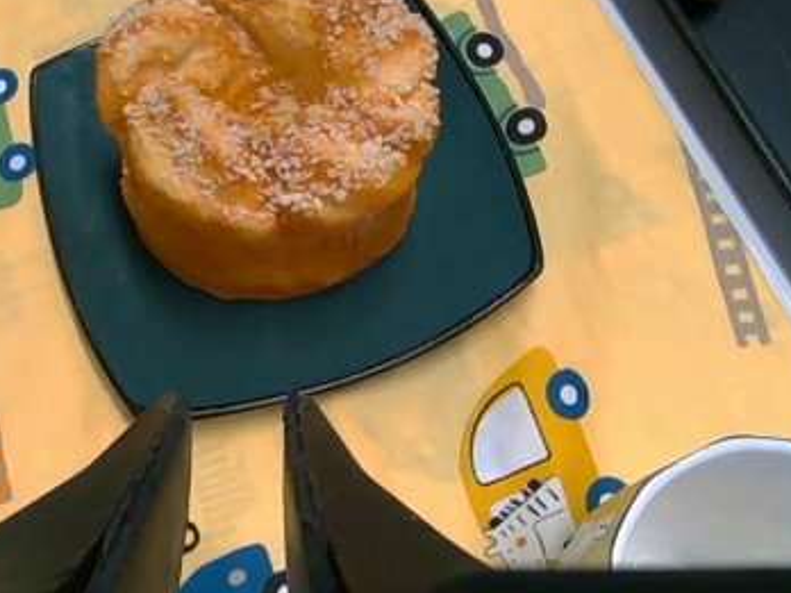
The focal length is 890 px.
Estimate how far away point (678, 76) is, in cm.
38.5
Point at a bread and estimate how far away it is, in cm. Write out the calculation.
Position in the image: (264, 94)
Edges: (103, 120), (437, 120)
Size in pixels = 437 - 103 = 334 px
Actual size ≈ 11.3 cm
Depth = focal length · actual size / size in pixels = 890 · 11.3 / 334 = 30.1 cm
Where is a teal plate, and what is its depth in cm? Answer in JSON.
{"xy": [230, 355], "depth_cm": 34.2}
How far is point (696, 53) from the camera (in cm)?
37.0
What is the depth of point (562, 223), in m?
0.365
